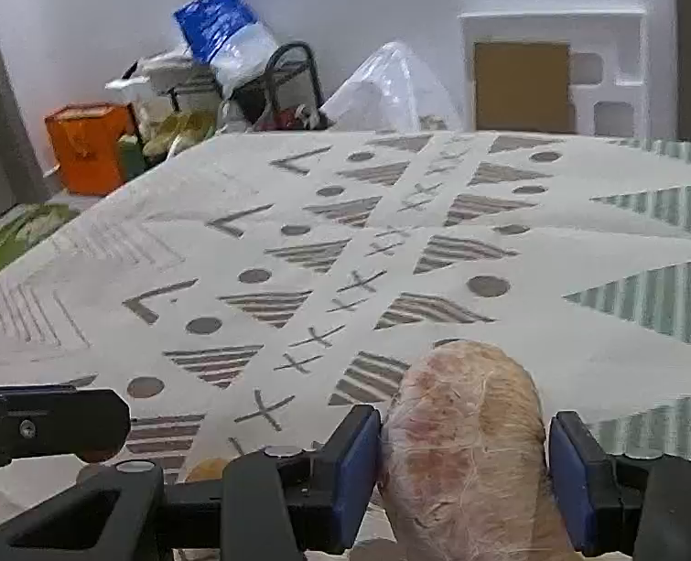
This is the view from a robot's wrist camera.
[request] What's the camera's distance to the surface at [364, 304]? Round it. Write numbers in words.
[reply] Twelve inches.
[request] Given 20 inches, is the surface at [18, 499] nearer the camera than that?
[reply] Yes.
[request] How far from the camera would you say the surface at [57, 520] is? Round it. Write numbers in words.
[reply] Three inches.
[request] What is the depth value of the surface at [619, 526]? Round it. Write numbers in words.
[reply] Three inches.
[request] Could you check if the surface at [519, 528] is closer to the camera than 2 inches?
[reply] No.
